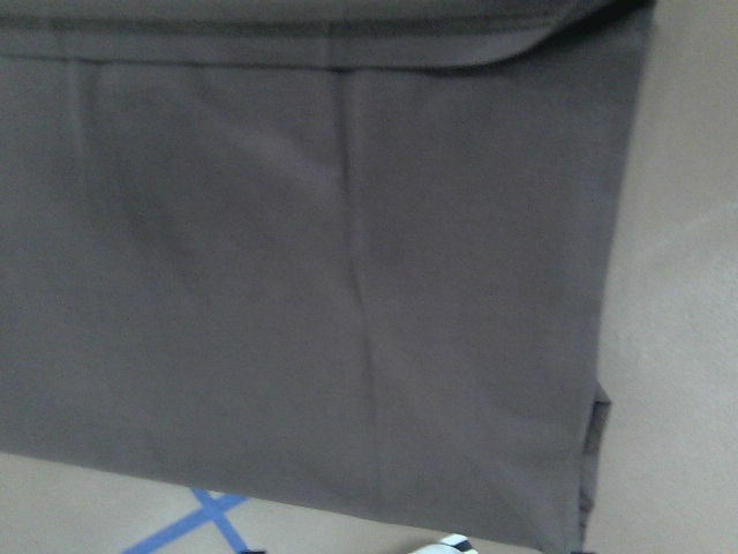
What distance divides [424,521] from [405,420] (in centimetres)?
6.1

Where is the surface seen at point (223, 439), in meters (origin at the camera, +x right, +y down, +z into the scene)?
(-0.088, 0.098, 0.319)

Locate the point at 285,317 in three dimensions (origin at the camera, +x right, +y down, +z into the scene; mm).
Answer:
(-47, 24, 297)

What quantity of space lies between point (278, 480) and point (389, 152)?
0.657 ft

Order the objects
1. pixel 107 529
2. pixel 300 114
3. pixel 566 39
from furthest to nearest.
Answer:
pixel 107 529
pixel 300 114
pixel 566 39

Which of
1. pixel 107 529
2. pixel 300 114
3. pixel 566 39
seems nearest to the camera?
pixel 566 39

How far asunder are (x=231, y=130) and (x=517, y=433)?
0.721 ft

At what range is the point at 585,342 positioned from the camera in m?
0.268

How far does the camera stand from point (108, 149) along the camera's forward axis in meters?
0.297

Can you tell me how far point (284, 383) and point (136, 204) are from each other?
131 millimetres

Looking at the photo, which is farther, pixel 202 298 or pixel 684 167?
pixel 202 298

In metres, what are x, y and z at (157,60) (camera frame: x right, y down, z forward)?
(-0.113, -0.114, 0.282)

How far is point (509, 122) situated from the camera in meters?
0.256

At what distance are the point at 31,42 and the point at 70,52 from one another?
2.5 cm

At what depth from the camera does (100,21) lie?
28.2cm

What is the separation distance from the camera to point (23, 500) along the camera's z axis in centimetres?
35.9

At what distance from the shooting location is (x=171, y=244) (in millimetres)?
300

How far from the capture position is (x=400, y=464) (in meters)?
0.297

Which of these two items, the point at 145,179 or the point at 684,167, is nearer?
the point at 684,167

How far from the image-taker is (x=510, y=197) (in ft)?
0.859

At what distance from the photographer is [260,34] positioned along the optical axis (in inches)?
10.65

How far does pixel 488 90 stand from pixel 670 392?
174 millimetres

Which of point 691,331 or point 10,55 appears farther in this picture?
point 10,55
